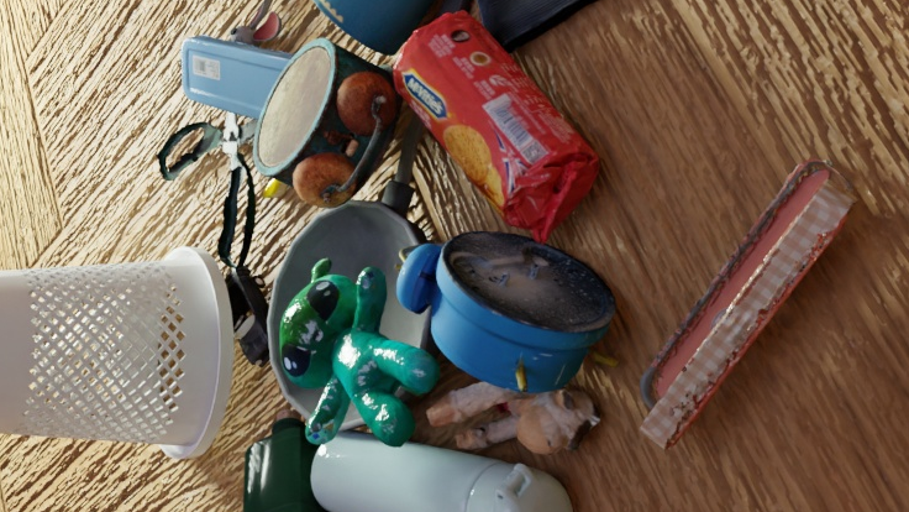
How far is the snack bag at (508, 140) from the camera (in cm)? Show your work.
Edge pixels: (413, 33), (573, 210)
Physical size ≈ 16.5 cm
Apparent size = √((573 - 413)² + (210 - 33)²) = 239 px
Focal length ≈ 1130 px
Distance from the camera = focal length · physical size / apparent size = 1130 · 16.5 / 239 = 78.0 cm
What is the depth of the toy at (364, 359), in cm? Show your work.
Edge pixels: (324, 258), (324, 443)
Physical size ≈ 13.2 cm
Apparent size = 443 - 258 = 185 px
Distance from the camera = focal length · physical size / apparent size = 1130 · 13.2 / 185 = 80.6 cm
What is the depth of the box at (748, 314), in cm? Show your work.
Edge pixels: (837, 170), (645, 434)
Physical size ≈ 18.8 cm
Apparent size = √((837 - 645)² + (434 - 170)²) = 326 px
Distance from the camera = focal length · physical size / apparent size = 1130 · 18.8 / 326 = 65.2 cm
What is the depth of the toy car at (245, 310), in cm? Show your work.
Edge pixels: (241, 266), (257, 366)
Physical size ≈ 8.9 cm
Apparent size = √((257 - 241)² + (366 - 266)²) = 101 px
Distance from the camera = focal length · physical size / apparent size = 1130 · 8.9 / 101 = 99.6 cm
